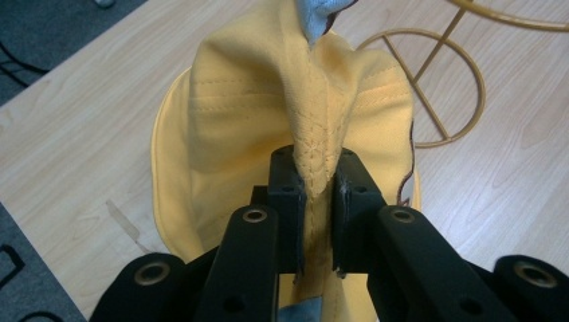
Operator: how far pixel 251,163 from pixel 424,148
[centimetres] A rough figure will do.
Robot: Looks like 24 cm.
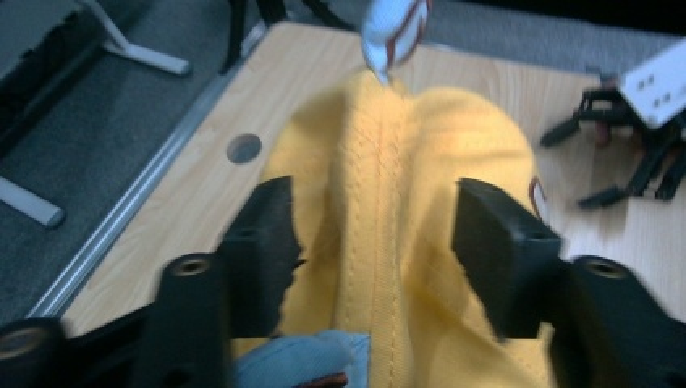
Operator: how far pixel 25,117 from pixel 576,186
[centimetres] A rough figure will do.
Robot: Looks like 193 cm.
